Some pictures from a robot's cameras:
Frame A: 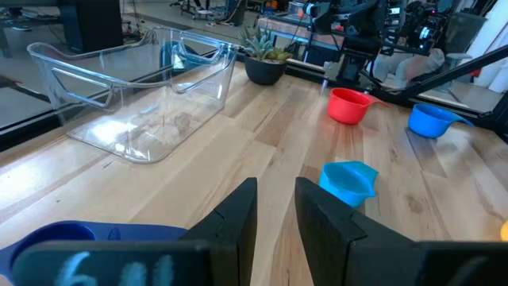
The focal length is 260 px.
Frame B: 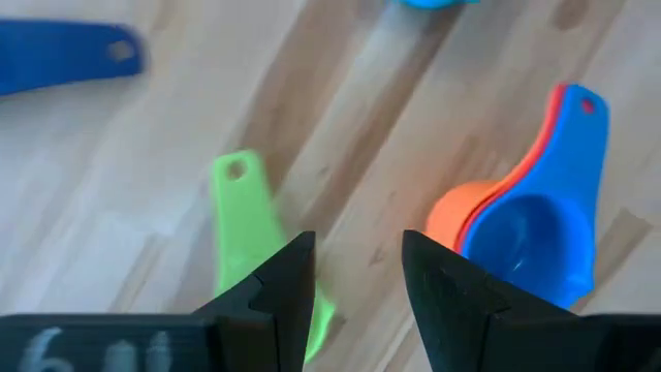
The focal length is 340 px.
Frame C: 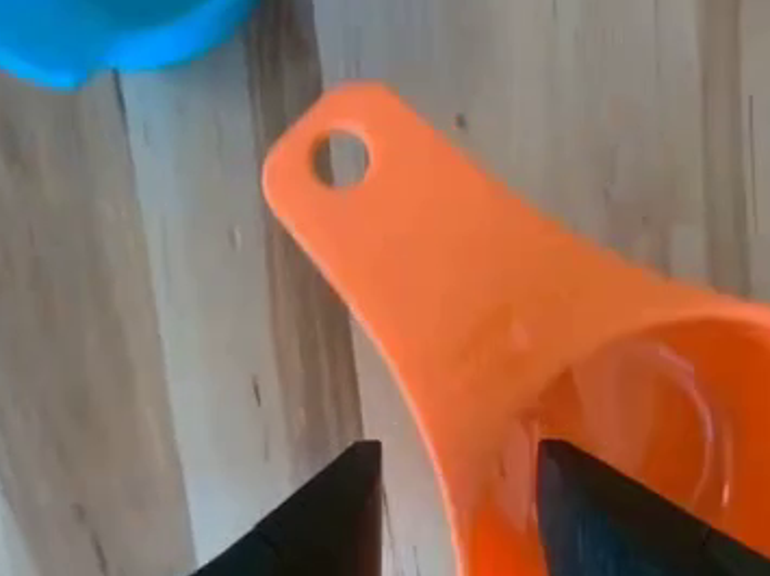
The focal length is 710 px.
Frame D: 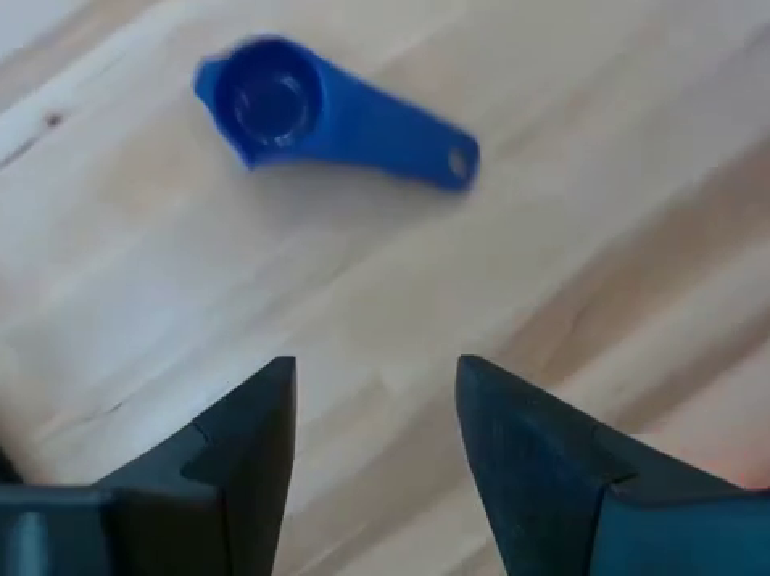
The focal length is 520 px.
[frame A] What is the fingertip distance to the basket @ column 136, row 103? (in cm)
About 21.2 cm.
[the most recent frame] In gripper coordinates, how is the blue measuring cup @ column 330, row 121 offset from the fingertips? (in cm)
1.3 cm to the left, then 4.7 cm up, then 14.7 cm forward.
